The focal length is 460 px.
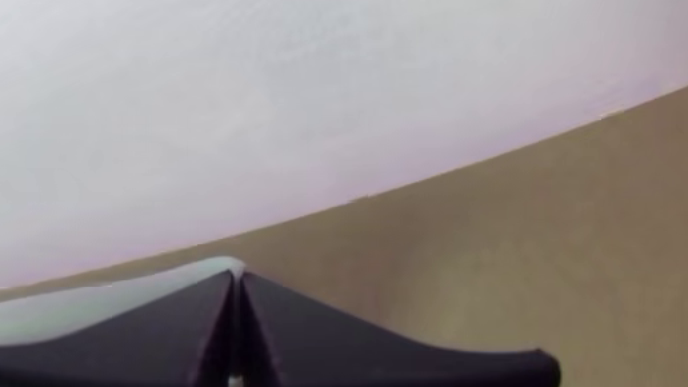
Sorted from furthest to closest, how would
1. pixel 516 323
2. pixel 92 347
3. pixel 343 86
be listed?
1. pixel 343 86
2. pixel 516 323
3. pixel 92 347

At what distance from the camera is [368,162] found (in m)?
0.253

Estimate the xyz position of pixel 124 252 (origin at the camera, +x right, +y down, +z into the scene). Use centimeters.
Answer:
(-13.2, 3.8, 25.5)

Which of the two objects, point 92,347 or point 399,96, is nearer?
point 92,347

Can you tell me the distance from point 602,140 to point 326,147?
0.155 meters

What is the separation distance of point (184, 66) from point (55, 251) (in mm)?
153

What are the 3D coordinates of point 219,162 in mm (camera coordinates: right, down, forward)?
(-65, -16, 233)

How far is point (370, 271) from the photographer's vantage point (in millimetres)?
202

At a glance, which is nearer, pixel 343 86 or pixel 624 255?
pixel 624 255

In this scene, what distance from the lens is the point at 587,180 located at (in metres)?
0.209

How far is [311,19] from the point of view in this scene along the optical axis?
197 millimetres

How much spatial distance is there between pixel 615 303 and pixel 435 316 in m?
0.079

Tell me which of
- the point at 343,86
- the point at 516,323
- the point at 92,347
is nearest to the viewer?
the point at 92,347

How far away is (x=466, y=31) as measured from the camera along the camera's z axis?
0.219 meters

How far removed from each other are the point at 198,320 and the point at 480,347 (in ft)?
0.434

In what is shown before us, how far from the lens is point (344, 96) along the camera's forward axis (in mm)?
227

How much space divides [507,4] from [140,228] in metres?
0.239

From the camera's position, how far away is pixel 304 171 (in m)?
0.247

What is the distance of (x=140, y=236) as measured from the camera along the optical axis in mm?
252

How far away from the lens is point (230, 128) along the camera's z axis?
0.729 feet

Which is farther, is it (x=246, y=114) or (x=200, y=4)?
(x=246, y=114)

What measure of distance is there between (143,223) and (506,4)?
0.234 metres

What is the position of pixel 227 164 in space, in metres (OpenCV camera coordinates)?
(-0.061, -0.015, 0.236)
